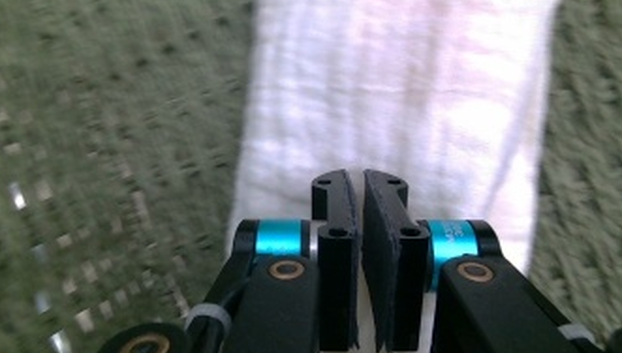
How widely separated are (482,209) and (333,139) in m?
0.054

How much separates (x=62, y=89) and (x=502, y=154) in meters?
0.151

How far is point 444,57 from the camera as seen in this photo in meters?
0.132

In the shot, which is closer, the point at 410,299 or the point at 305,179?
the point at 410,299

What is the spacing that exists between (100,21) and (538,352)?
0.154m

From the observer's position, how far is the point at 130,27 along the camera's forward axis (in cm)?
13.9

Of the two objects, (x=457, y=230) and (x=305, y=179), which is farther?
(x=305, y=179)

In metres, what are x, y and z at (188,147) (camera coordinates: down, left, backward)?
(-0.010, 0.042, -0.141)

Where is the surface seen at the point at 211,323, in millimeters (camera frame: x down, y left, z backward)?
(23, 16, -64)

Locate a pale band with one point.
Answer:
(397, 81)

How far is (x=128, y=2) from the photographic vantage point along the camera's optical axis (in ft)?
0.452

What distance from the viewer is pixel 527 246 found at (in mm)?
132

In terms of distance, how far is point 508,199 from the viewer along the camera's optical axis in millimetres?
132

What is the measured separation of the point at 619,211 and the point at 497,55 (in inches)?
2.49

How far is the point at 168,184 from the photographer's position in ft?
0.468

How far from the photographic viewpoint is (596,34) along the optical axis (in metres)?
0.123

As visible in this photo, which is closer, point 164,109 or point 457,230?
point 457,230

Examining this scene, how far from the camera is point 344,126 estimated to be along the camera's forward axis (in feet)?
0.449
